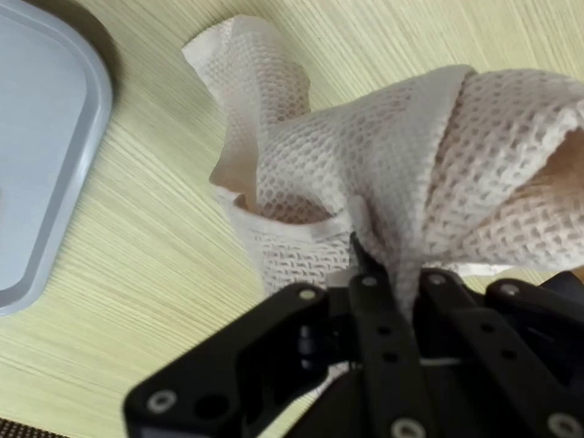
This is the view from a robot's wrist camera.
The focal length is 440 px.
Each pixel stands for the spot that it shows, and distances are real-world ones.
**Next, the distance between the spot at pixel (177, 224) and the spot at pixel (70, 145). Tell me briefly.**
About 11.8 cm, straight-line.

**Camera distance of the spot at pixel (176, 228)? Tell me briefly.**
Roughly 43.4 cm from the viewpoint.

**Which object lies further away from the lens, the spot at pixel (153, 338) or the spot at pixel (70, 145)? Tell me briefly.**
Farther: the spot at pixel (153, 338)

**How much distance separates the camera from the spot at pixel (177, 224)? Tell me briefly.**
The spot at pixel (177, 224) sits about 43.1 cm away.

**Quick one: depth of the spot at pixel (28, 28)? Tell me briefly.**
Its depth is about 30.7 cm.

